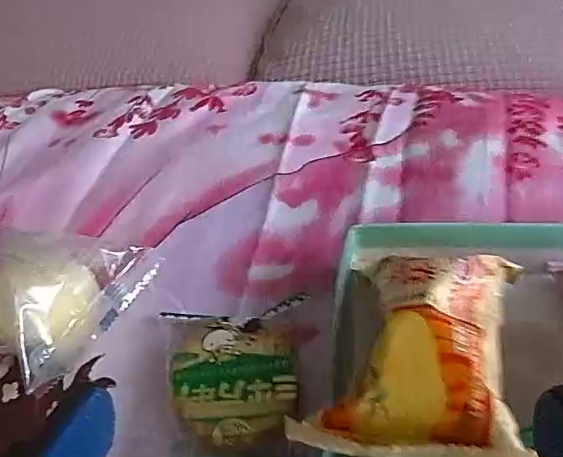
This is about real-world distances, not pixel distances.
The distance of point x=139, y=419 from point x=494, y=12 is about 0.394 m.
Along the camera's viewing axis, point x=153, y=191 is 0.275 m out.
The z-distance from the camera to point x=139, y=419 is 0.190 m.
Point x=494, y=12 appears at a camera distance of 0.371 m.
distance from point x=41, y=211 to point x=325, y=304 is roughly 0.177 m
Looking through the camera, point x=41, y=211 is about 0.275 m away.
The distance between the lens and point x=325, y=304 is 0.212 m.
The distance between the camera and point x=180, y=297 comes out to 0.227 m.
